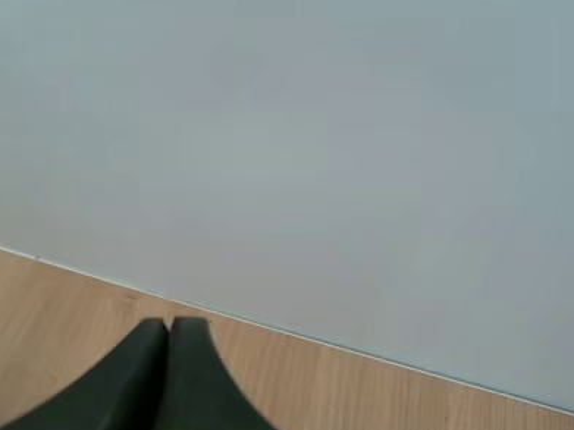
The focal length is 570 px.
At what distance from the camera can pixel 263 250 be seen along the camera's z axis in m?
0.320

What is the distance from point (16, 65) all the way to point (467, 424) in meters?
0.324

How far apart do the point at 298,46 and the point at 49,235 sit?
9.04 inches

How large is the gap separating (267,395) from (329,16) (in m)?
0.234

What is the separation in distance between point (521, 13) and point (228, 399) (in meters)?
0.169

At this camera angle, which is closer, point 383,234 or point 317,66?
point 317,66

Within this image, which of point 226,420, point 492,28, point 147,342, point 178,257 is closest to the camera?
point 226,420

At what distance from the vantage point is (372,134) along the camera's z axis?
243 mm

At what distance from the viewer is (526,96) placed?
0.707 ft

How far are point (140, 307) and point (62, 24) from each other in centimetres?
20.4

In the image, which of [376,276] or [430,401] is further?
[430,401]

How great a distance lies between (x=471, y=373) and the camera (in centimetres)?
36.5

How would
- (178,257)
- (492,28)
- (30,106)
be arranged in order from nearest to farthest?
(492,28)
(30,106)
(178,257)

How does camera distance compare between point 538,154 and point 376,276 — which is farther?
point 376,276

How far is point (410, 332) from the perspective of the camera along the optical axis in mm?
348

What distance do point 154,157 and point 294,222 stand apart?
0.258 ft

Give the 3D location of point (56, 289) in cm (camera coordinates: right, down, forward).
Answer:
(-15.7, 5.1, 37.6)

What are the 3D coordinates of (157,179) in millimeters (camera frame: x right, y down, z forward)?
(-68, -19, 296)

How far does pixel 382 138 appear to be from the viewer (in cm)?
24.4

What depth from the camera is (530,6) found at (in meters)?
0.190

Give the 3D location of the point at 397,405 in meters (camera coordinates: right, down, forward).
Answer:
(0.066, 0.116, 0.360)

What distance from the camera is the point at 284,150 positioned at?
261mm

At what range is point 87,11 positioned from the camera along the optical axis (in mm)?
224
